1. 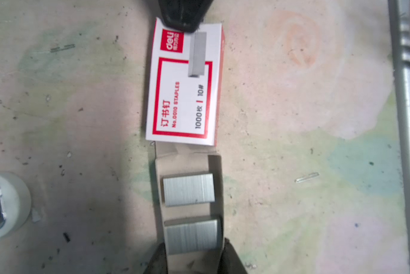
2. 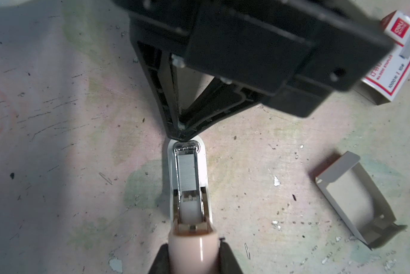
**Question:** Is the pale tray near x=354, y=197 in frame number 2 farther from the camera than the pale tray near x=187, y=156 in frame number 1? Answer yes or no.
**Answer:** Yes

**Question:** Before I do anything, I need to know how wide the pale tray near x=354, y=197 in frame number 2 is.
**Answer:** 34 mm

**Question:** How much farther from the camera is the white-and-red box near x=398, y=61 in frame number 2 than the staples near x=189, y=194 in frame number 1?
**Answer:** 54 mm

